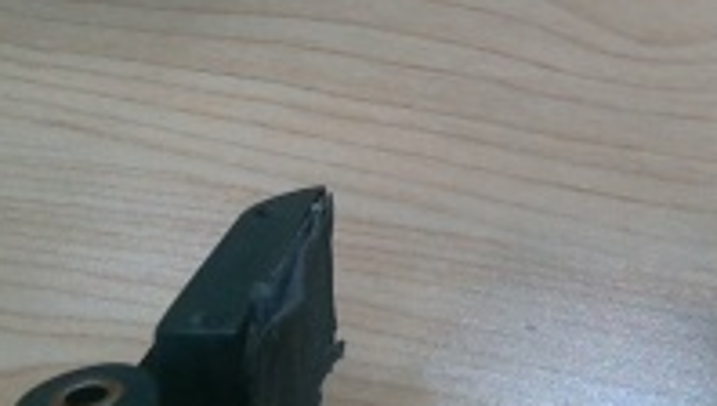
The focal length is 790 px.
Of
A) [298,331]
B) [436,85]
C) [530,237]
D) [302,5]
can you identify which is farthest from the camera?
[302,5]

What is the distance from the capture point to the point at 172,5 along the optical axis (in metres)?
0.195

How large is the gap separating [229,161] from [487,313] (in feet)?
0.208

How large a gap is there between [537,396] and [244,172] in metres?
0.073

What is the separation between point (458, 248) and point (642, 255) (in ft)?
0.101

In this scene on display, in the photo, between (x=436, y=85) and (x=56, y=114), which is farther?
(x=56, y=114)

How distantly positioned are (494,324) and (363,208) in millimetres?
34

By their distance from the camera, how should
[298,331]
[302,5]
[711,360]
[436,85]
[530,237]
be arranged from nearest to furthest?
[298,331] < [711,360] < [530,237] < [436,85] < [302,5]

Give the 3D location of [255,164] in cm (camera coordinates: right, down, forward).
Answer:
(-1.9, -0.7, 15.8)

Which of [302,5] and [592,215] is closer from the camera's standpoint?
[592,215]

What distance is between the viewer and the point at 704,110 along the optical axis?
13.2 cm

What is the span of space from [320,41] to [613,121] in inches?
2.64

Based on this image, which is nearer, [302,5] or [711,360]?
[711,360]

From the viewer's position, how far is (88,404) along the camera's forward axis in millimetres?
71

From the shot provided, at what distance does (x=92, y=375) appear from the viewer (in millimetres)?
72

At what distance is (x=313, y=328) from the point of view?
9.0 cm

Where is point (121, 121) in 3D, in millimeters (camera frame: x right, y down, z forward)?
(-50, -17, 177)

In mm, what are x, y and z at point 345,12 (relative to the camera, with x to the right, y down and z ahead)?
(-2, -42, 175)

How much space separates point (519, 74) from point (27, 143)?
107mm

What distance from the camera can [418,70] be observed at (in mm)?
159

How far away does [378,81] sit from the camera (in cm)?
16.0

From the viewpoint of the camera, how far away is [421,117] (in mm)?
152

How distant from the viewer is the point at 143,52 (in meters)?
0.188
